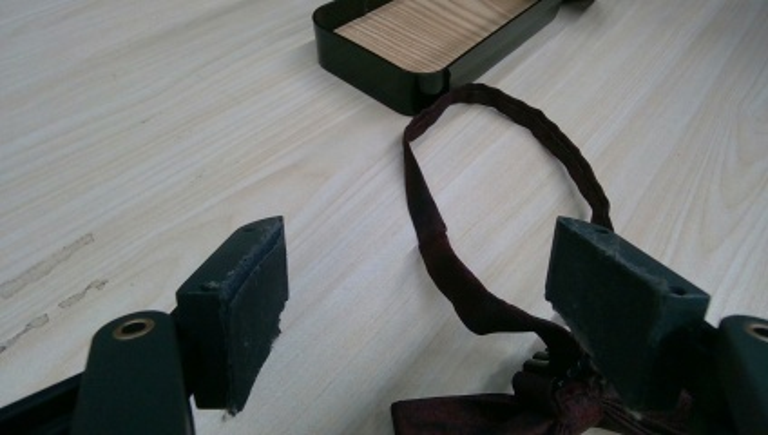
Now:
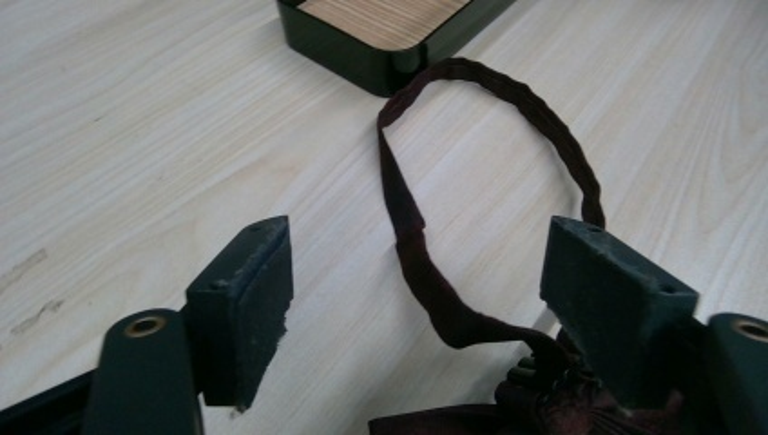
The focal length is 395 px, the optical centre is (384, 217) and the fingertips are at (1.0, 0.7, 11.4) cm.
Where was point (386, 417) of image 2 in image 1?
[409, 400]
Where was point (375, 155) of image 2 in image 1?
[400, 166]
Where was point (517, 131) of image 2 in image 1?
[530, 152]
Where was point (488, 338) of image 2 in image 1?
[508, 327]
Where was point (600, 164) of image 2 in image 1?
[608, 184]
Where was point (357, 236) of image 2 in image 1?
[382, 237]
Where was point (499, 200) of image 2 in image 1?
[514, 212]
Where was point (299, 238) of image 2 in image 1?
[328, 237]
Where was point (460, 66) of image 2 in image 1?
[480, 91]
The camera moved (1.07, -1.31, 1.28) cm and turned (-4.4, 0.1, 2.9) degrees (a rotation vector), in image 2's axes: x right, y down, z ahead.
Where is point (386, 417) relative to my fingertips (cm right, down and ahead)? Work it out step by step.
Match in image 1: (409, 400)
Lens distortion: small
Without the rotation = (409, 400) rotated by (4.4, -0.1, -2.9) degrees = (416, 363)
Parallax in y = 363 - 417 = -54 px
Pixels from centre = 363 - 217 = 146 px
Depth = (focal length × move down - pixels from centre × move ahead) / parallax = (395 × (-1.31) - 146 × 1.28) / (-54) = (-517.45 - 186.88) / (-54) = -704.33 / (-54) = 13.0 cm
Right of the camera = (x - centre x) × depth / focal length = (386 - 384) × 13.0 / 395 = 0.1 cm
Down from the camera = (y - centre y) × depth / focal length = (417 - 217) × 13.0 / 395 = 6.6 cm
Offset = (right, down, depth) - fingertips = (0.1, 6.6, 13.0) - (1.0, 0.7, 11.4) = (-0.9, 5.9, 1.6) cm
Would closing now pinch that exact spot? no
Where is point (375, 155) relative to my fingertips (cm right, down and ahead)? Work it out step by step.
Match in image 1: (400, 166)
Lens distortion: small
Without the rotation = (400, 166) rotated by (4.4, -0.1, -2.9) degrees = (396, 134)
Parallax in x = 396 - 375 = 21 px
Pixels from centre = 396 - 384 = 12 px
Depth = (focal length × move right - pixels from centre × move ahead) / parallax = (395 × 1.07 - 12 × 1.28) / 21 = (422.65 - 15.36) / 21 = 407.29 / 21 = 19.4 cm
Right of the camera = (x - centre x) × depth / focal length = (375 - 384) × 19.4 / 395 = -0.4 cm
Down from the camera = (y - centre y) × depth / focal length = (155 - 217) × 19.4 / 395 = -3.0 cm
Offset = (right, down, depth) - fingertips = (-0.4, -3.0, 19.4) - (1.0, 0.7, 11.4) = (-1.4, -3.7, 8.0) cm
Would closing now pinch that exact spot? no
